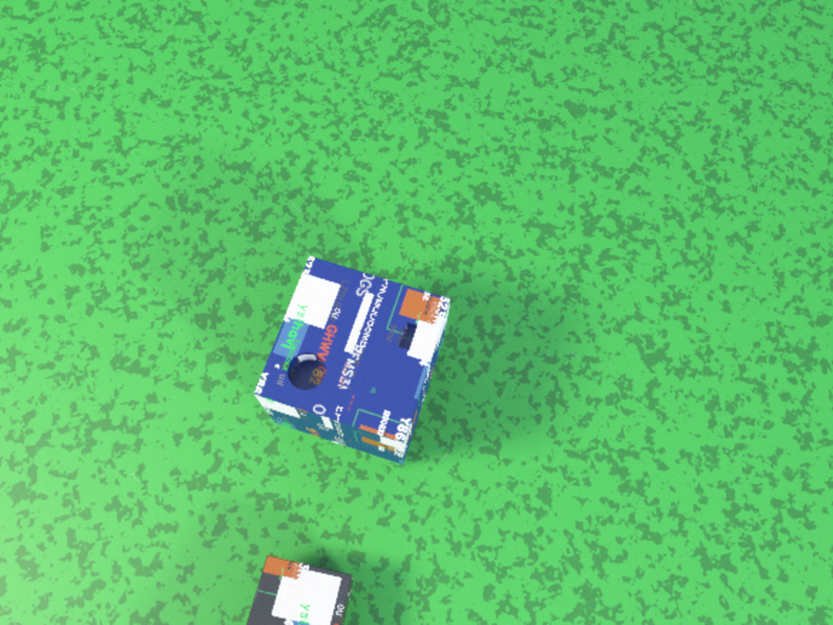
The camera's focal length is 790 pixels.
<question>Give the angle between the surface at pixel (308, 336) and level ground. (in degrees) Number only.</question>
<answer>0</answer>
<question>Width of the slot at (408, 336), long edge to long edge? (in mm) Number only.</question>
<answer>5</answer>
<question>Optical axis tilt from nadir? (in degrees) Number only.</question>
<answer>19</answer>
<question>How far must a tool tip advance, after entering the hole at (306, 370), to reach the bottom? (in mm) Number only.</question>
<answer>13</answer>
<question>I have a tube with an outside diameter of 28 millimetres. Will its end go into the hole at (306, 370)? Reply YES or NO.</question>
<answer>NO</answer>
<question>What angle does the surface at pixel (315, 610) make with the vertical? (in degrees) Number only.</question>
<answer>79</answer>
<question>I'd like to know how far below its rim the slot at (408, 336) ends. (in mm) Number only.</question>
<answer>5</answer>
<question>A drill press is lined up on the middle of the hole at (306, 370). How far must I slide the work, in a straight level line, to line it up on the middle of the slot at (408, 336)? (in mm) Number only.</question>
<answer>51</answer>
